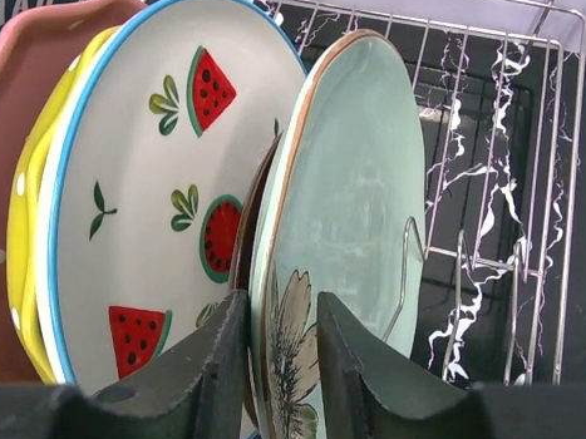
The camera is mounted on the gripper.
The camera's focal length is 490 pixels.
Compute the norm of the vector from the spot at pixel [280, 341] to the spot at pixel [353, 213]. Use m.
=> Around 0.066 metres, point to point.
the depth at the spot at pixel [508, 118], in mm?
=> Its depth is about 378 millimetres.
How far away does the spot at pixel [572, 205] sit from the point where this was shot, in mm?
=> Close to 344 millimetres.
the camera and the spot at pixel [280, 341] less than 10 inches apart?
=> yep
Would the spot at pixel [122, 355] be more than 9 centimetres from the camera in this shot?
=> yep
